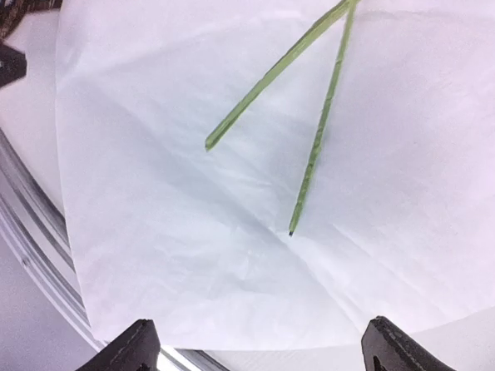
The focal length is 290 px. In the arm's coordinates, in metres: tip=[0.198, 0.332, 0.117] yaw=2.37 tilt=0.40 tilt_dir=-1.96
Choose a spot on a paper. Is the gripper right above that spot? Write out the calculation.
Paper: pixel (413, 235)
Going straight down, the gripper lands at: (288, 245)
Offset right in the image ≈ 0.097 m
Offset up in the image ≈ 0.008 m
Image right, in the arm's axes = (cos(yaw), sin(yaw)) = (cos(2.37), sin(2.37)) = (-0.717, 0.697)
Image up, in the arm's axes = (-sin(yaw), cos(yaw)) = (-0.697, -0.717)
Move = offset right × image right + offset up × image up = 0.097 × (-0.717, 0.697) + 0.008 × (-0.697, -0.717) = (-0.075, 0.062) m
Target = tip + move = (0.198, 0.332) + (-0.075, 0.062) = (0.123, 0.394) m
Distance to move = √((-0.075)² + 0.062²) = 0.097 m
Lined up (within 0.02 m)? 0.097 ≥ 0.02, so no
